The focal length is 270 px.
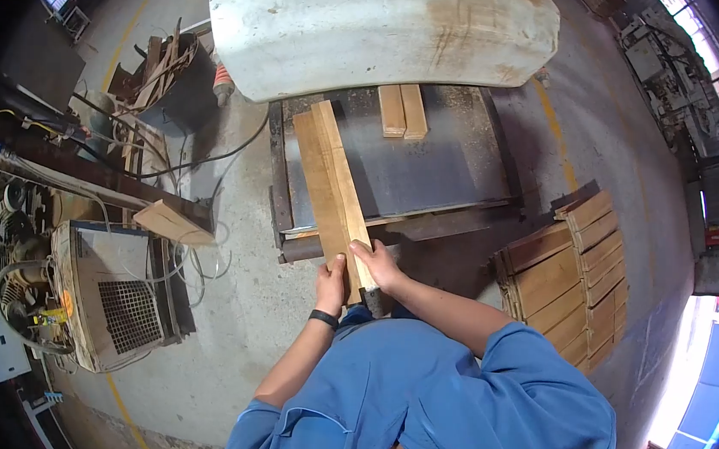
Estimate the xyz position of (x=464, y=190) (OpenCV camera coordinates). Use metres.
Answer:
(0.283, -0.094, 0.673)

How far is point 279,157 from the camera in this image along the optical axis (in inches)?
25.26

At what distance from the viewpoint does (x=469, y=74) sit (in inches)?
21.48

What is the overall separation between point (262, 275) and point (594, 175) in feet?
9.188

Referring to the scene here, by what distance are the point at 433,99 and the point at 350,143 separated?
29.3 centimetres

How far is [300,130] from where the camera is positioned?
60.3cm

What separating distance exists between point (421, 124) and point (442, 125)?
0.102m

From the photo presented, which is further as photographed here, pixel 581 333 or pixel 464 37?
pixel 581 333

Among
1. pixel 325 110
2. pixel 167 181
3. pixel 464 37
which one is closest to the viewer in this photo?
pixel 464 37

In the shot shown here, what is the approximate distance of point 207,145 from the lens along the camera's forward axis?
1492mm

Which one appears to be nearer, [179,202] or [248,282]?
[179,202]

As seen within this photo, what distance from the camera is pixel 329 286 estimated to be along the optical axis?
1.652 feet

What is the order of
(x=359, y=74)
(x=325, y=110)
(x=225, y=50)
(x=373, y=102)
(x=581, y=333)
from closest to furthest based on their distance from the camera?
(x=225, y=50), (x=359, y=74), (x=325, y=110), (x=373, y=102), (x=581, y=333)

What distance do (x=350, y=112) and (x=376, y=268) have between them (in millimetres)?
430

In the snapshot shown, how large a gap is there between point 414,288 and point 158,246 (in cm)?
147.4

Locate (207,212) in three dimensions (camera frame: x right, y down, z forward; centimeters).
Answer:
(-93.8, -8.0, 144.2)

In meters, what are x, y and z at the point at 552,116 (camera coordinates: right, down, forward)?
(1.644, -0.951, 1.687)

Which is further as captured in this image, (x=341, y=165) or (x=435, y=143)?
(x=435, y=143)

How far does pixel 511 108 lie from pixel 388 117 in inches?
65.21

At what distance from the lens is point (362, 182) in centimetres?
66.3

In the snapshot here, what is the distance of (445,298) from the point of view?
44.9cm

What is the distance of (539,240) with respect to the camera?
46.01 inches

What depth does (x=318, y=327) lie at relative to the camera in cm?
46.0
